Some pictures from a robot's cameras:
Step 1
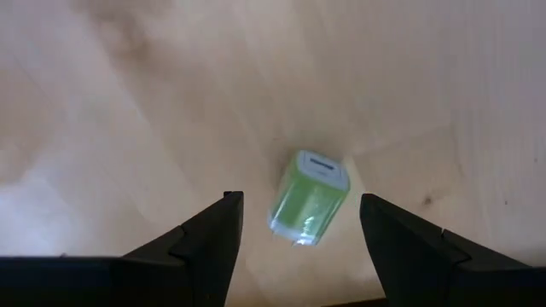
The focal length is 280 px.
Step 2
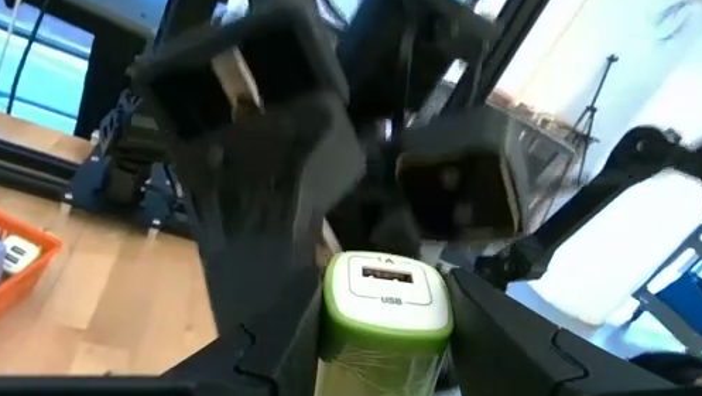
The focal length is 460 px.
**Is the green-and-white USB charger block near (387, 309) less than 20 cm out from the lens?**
yes

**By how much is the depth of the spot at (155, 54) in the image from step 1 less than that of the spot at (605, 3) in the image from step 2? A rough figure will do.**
275 cm

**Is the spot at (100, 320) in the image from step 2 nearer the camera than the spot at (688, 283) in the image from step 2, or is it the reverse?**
the spot at (100, 320) in the image from step 2

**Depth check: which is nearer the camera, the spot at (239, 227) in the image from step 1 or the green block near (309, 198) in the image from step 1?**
the spot at (239, 227) in the image from step 1

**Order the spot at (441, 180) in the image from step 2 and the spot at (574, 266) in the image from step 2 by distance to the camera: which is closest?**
the spot at (441, 180) in the image from step 2

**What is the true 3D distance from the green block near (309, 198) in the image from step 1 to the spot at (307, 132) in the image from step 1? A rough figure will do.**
3 cm

